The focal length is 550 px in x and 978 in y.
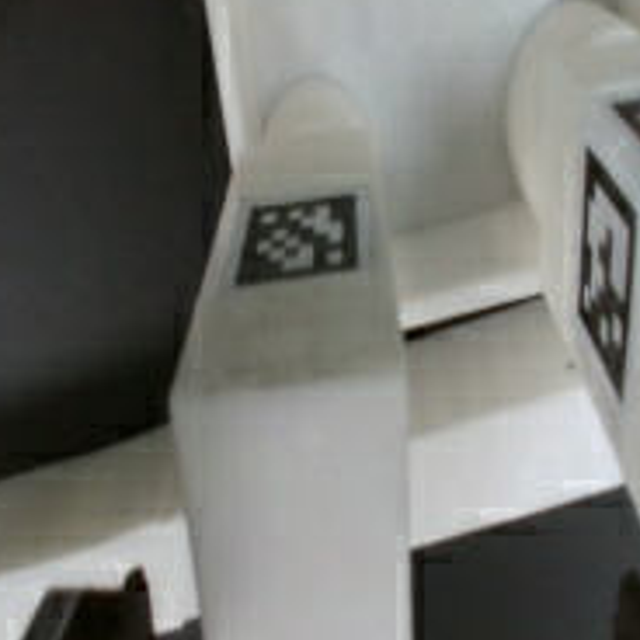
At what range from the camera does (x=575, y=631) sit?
198 millimetres

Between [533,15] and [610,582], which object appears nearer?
[533,15]

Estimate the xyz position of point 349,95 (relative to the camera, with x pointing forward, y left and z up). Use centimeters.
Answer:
(14.9, -0.8, 3.4)

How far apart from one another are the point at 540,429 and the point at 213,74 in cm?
10.1

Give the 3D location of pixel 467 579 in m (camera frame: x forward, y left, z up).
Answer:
(0.192, -0.053, -0.052)

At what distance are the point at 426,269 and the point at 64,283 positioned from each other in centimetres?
10.5

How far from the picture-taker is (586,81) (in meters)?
0.115

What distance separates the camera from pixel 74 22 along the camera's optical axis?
0.147 meters

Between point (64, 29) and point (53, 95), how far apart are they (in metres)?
0.011

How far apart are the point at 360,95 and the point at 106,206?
7.4 cm

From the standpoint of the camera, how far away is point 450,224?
0.156 metres

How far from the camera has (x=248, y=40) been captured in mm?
142

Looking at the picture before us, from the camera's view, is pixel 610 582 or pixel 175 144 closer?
pixel 175 144

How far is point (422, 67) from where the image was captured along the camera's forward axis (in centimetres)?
14.7

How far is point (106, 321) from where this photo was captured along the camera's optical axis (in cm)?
16.9

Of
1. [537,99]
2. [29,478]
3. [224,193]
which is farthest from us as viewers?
[29,478]

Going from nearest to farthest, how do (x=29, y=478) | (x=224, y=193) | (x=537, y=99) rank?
(x=537, y=99), (x=224, y=193), (x=29, y=478)

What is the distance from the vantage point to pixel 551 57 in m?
0.133

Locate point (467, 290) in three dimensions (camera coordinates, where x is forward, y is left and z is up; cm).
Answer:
(14.3, -3.9, 0.4)

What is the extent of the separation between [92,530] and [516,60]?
0.137 metres

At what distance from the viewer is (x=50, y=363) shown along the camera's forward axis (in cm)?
17.3

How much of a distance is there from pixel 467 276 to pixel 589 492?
0.154 feet

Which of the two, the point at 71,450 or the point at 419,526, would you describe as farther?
the point at 71,450
